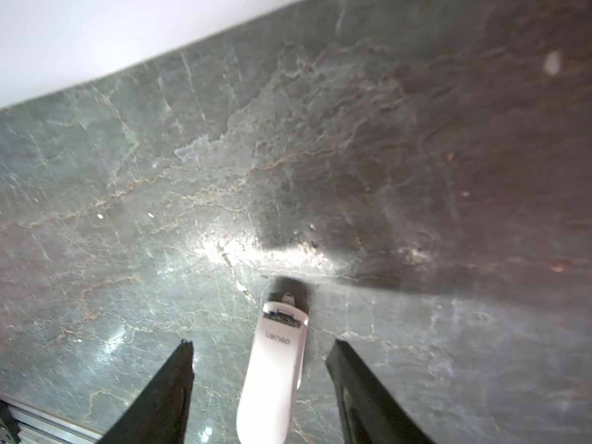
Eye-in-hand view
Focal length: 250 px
Sideways move to line up with the white stapler at pixel (273, 380), please.
Answer:
Around 0.6 cm right.
To point my fingers straight at the white stapler at pixel (273, 380), up or down in my image?
Answer:
Down, as the camera sees it.
How far should the end effector advance along its axis to be level with the white stapler at pixel (273, 380)?
Answer:
0.8 cm in the pointing direction.
